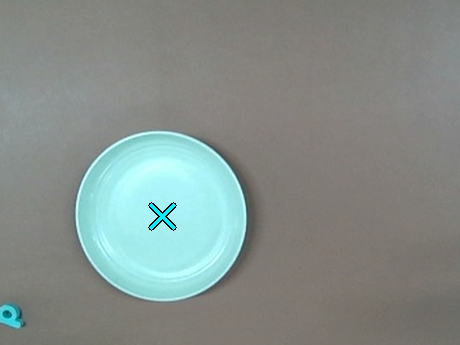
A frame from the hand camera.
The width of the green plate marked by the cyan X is 201 mm.
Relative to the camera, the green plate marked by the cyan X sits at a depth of 596 mm.
